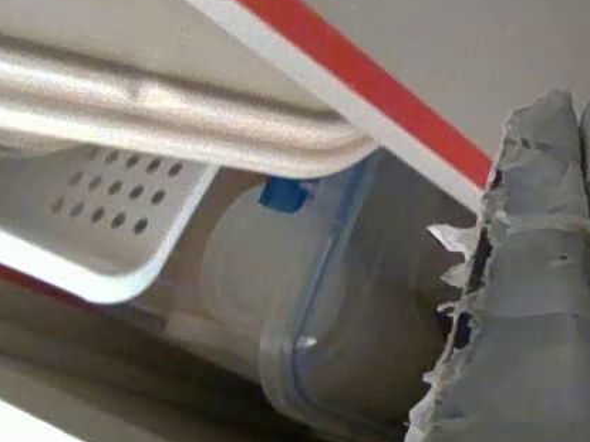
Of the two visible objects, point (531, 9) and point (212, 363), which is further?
point (212, 363)

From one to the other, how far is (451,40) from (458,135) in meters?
0.026

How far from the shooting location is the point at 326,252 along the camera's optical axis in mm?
497

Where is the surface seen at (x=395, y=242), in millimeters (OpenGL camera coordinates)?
(57, -12, -522)

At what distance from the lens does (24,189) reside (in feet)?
1.713

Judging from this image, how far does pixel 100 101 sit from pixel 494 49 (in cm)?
11.5

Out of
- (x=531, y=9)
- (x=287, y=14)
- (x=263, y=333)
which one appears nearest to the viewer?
(x=287, y=14)

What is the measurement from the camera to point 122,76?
0.926 ft

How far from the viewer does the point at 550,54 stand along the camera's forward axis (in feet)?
0.876

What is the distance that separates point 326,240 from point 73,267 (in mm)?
133

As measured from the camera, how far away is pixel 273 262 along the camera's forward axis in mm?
515

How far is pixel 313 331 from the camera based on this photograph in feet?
1.623

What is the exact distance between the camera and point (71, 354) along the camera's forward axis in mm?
608

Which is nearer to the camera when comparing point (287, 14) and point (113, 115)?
point (287, 14)

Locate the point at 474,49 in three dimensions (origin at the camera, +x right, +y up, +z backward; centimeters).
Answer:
(4.8, 4.6, -24.2)

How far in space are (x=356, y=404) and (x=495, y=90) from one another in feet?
0.986

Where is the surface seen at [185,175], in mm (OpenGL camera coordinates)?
(-51, 22, -464)

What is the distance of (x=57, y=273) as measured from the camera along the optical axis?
0.418 m

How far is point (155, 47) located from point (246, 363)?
278mm

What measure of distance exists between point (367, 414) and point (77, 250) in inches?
7.33

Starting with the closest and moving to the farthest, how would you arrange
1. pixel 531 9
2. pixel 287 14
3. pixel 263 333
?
pixel 287 14 → pixel 531 9 → pixel 263 333

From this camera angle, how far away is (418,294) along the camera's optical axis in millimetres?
544
